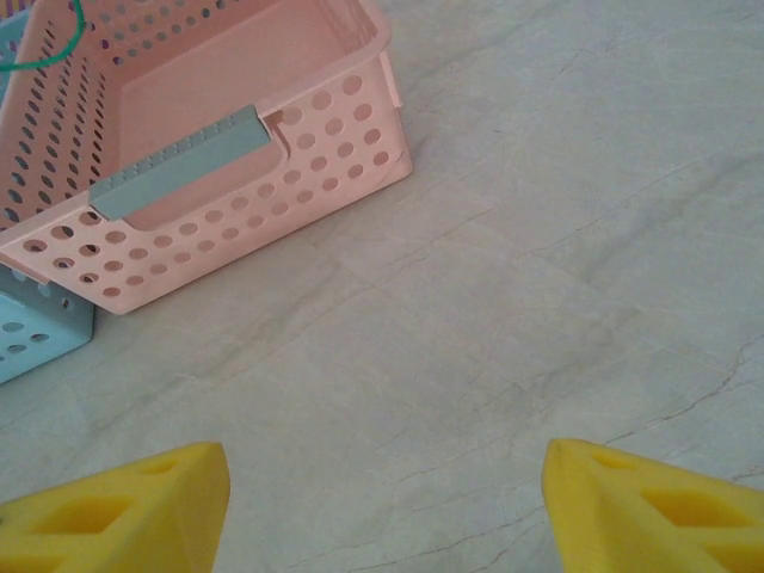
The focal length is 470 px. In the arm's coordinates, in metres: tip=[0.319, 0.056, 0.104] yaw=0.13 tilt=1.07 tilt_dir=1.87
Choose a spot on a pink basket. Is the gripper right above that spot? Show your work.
Pink basket: at (145, 170)
Where the gripper would land: (463, 522)
Gap right in the picture ~ -0.103 m
Gap up in the picture ~ 0.125 m
Picture right, in the arm's axes = (cos(yaw), sin(yaw)) = (cos(0.13), sin(0.13)) = (0.992, 0.130)
Picture up, in the arm's axes = (-sin(yaw), cos(yaw)) = (-0.130, 0.992)
Move = gap right * picture right + gap up * picture up = -0.103 * (0.992, 0.130) + 0.125 * (-0.130, 0.992) = (-0.118, 0.111) m
Target = tip + move = (0.319, 0.056) + (-0.118, 0.111) = (0.201, 0.167) m
Distance to move = sqrt((-0.118)**2 + 0.111**2) = 0.162 m
Lined up (within 0.02 m)? 0.162 >= 0.02, so no
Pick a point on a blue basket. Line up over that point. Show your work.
Blue basket: at (45, 321)
Where the gripper would land: (463, 522)
Gap right in the picture ~ -0.204 m
Gap up in the picture ~ 0.100 m
Picture right, in the arm's axes = (cos(yaw), sin(yaw)) = (cos(0.13), sin(0.13)) = (0.992, 0.130)
Picture up, in the arm's axes = (-sin(yaw), cos(yaw)) = (-0.130, 0.992)
Move = gap right * picture right + gap up * picture up = -0.204 * (0.992, 0.130) + 0.100 * (-0.130, 0.992) = (-0.215, 0.073) m
Target = tip + move = (0.319, 0.056) + (-0.215, 0.073) = (0.104, 0.129) m
Distance to move = sqrt((-0.215)**2 + 0.073**2) = 0.227 m
Already lined up (within 0.02 m)? 0.227 >= 0.02, so no
